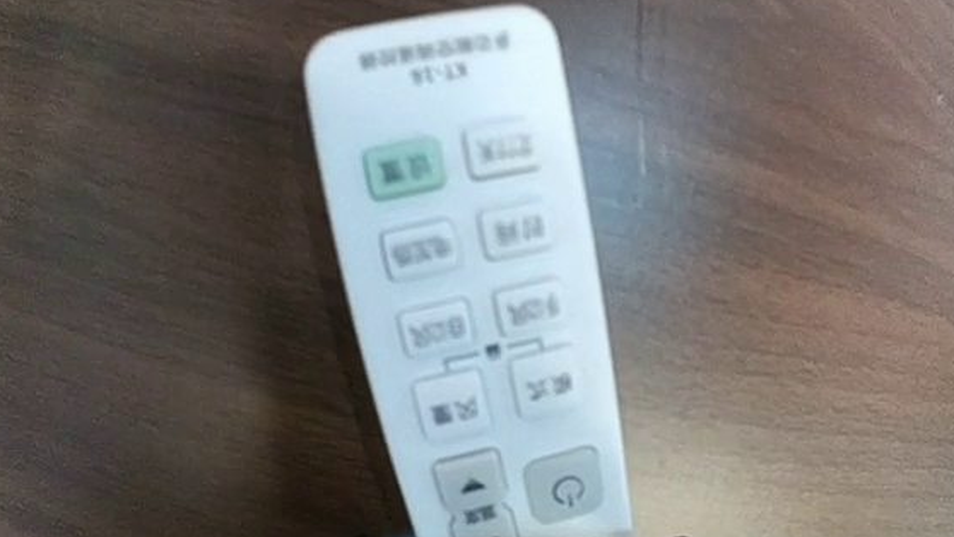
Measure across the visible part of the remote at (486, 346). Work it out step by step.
Physical size: about 3.5 cm
Edges: (366, 367), (606, 326)
Size in the image = sqrt((606 - 366)^2 + (367 - 326)^2) = 243 px
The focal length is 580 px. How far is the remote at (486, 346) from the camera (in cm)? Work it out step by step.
Depth = focal length * physical size / size in the image = 580 * 3.5 / 243 = 8.4 cm
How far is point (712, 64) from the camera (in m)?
0.10
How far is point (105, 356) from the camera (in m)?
0.09
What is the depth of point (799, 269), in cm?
11.5
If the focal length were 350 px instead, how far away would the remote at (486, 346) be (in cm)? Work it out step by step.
Depth = focal length * physical size / size in the image = 350 * 3.5 / 243 = 5.0 cm
